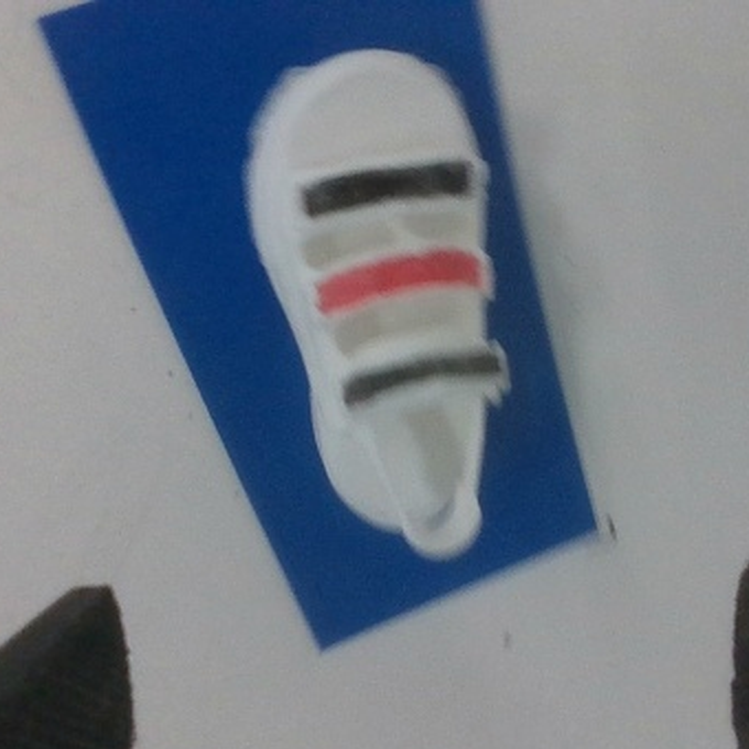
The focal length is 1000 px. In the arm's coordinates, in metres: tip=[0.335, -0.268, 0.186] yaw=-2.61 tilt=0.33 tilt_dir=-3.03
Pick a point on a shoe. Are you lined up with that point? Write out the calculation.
Shoe: at (384, 309)
Where the gripper would land: (235, 237)
Gap right in the image ≈ 0.025 m
Gap up in the image ≈ -0.004 m
Image right, in the arm's axes = (cos(yaw), sin(yaw)) = (cos(-2.61), sin(-2.61)) = (-0.862, -0.507)
Image up, in the arm's axes = (-sin(yaw), cos(yaw)) = (0.507, -0.862)
Move = gap right × image right + gap up × image up = 0.025 × (-0.862, -0.507) + (-0.004) × (0.507, -0.862) = (-0.024, -0.009) m
Goal = tip + move = (0.335, -0.268) + (-0.024, -0.009) = (0.311, -0.277) m
Length of the move = √((-0.024)² + (-0.009)²) = 0.026 m
Lined up (within 0.02 m)? 0.026 ≥ 0.02, so no
